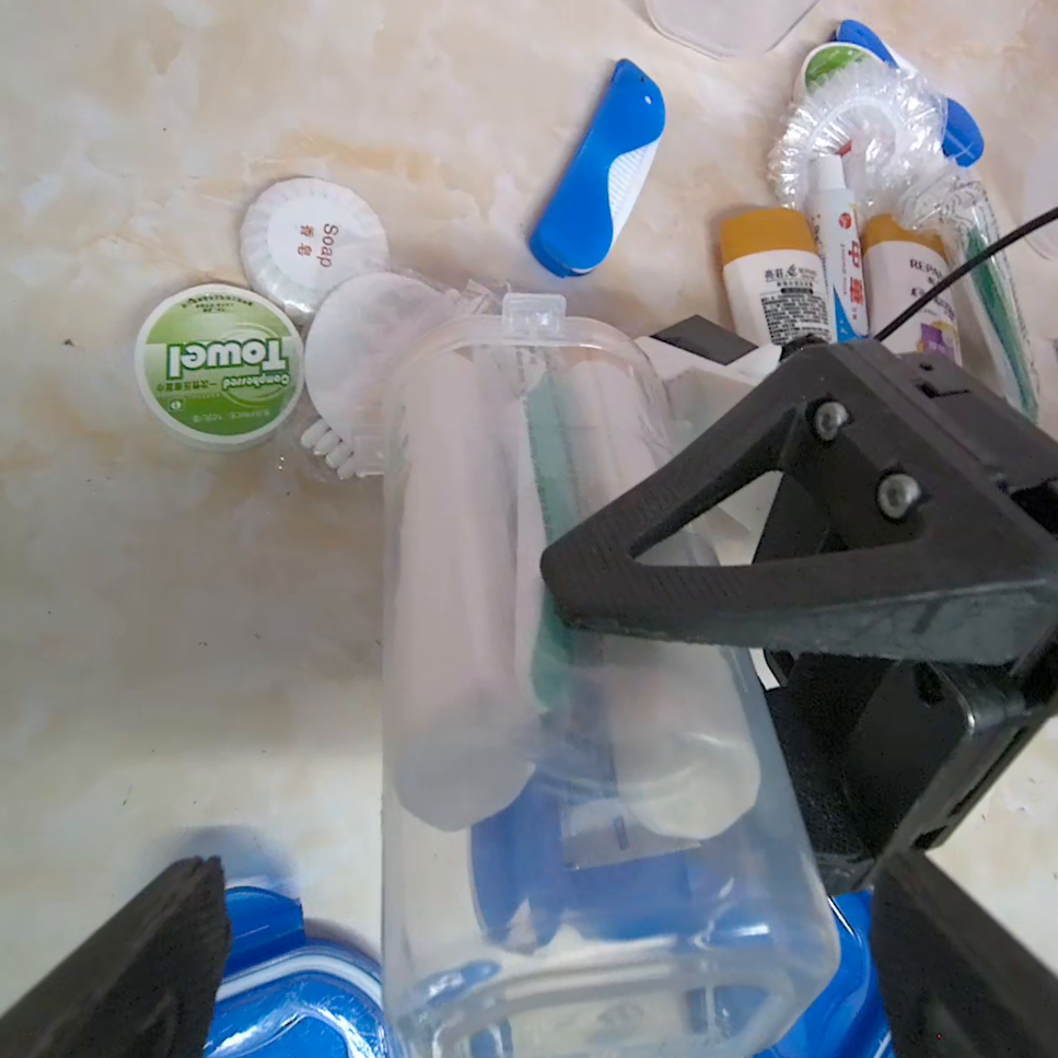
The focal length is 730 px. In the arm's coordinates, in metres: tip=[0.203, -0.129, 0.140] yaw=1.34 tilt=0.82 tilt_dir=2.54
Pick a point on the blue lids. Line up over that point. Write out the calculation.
Blue lids: at (277, 1053)
Spot straight below the gripper: (521, 887)
Gap right in the picture ≈ -0.022 m
Gap up in the picture ≈ -0.055 m
Picture right, in the arm's axes = (cos(yaw), sin(yaw)) = (cos(1.34), sin(1.34)) = (0.229, 0.973)
Picture up, in the arm's axes = (-sin(yaw), cos(yaw)) = (-0.973, 0.229)
Move = gap right × picture right + gap up × picture up = -0.022 × (0.229, 0.973) + (-0.055) × (-0.973, 0.229) = (0.048, -0.034) m
New position = tip + move = (0.203, -0.129) + (0.048, -0.034) = (0.251, -0.163) m
Length of the move = √(0.048² + (-0.034)²) = 0.059 m
Lined up already (within 0.02 m)? 0.059 ≥ 0.02, so no
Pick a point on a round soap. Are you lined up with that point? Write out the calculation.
Round soap: at (312, 243)
Spot straight below the gripper: (521, 887)
Gap right in the picture ≈ -0.031 m
Gap up in the picture ≈ 0.160 m
Picture right, in the arm's axes = (cos(yaw), sin(yaw)) = (cos(1.34), sin(1.34)) = (0.229, 0.973)
Picture up, in the arm's axes = (-sin(yaw), cos(yaw)) = (-0.973, 0.229)
Move = gap right × picture right + gap up × picture up = -0.031 × (0.229, 0.973) + 0.160 × (-0.973, 0.229) = (-0.163, 0.006) m
New position = tip + move = (0.203, -0.129) + (-0.163, 0.006) = (0.040, -0.123) m
Length of the move = √((-0.163)² + 0.006²) = 0.163 m
Lined up (within 0.02 m)? 0.163 ≥ 0.02, so no
